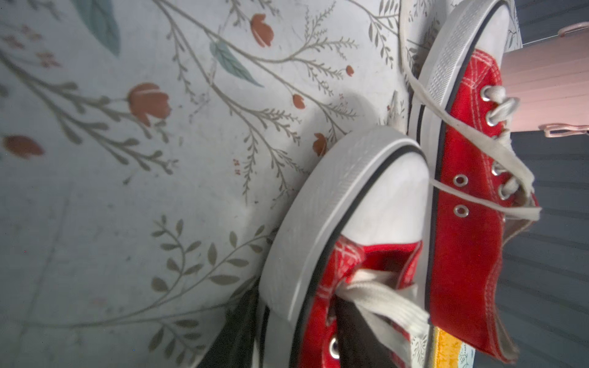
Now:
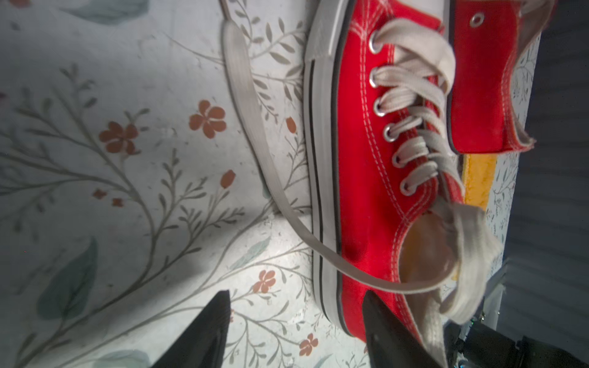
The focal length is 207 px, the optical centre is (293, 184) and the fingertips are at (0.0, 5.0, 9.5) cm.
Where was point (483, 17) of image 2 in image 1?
[468, 211]
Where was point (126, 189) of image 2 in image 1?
out of view
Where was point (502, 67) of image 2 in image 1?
[486, 273]
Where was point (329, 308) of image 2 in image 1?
out of view
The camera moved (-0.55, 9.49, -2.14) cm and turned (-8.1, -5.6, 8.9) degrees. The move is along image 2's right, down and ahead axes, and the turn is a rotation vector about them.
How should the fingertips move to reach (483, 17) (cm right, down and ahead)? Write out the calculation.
In image 1: (468, 211)
Lens distortion: small, but non-square pixels can throw off triangulation
Estimated depth ≈ 15.4 cm
Right of the camera ≈ 14.2 cm
Down from the camera ≈ -11.6 cm
From the fingertips = (right, down, depth) − fingertips = (14.2, -11.6, 15.4) − (0.0, 5.0, 9.5) = (14.2, -16.6, 5.9) cm
If I closed now, would that point be between the fingertips? no
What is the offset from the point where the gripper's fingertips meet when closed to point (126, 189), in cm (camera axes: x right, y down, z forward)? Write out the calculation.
In image 1: out of view, so can't triangulate
Estimated depth ≈ 8.7 cm
Right of the camera = (x − centre x) × depth ÷ focal length = (126 − 293) × 8.7 ÷ 207 = -7.0 cm
Down from the camera = (y − centre y) × depth ÷ focal length = (189 − 184) × 8.7 ÷ 207 = 0.2 cm
From the fingertips = (right, down, depth) − fingertips = (-7.0, 0.2, 8.7) − (0.0, 5.0, 9.5) = (-7.0, -4.8, -0.8) cm
If I closed now, would that point be between the fingertips? no
